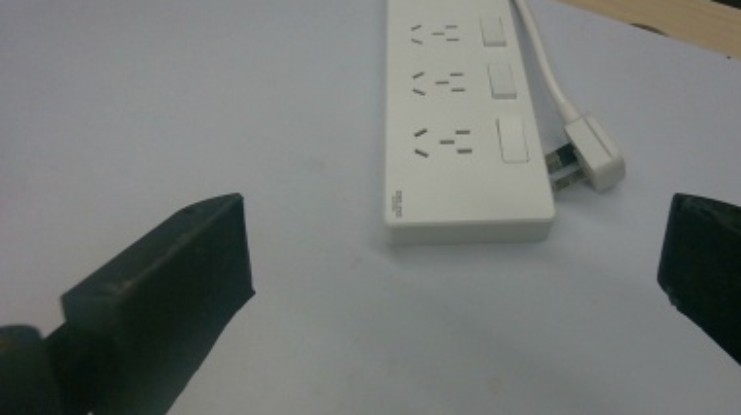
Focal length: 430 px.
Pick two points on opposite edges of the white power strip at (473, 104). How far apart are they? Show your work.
Real size ~ 8.4 cm
Edge pixels: (387, 104), (531, 104)
Size in the image = 531 - 387 = 144 px
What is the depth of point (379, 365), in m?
0.196
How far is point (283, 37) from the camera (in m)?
0.318
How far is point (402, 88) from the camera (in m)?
0.255
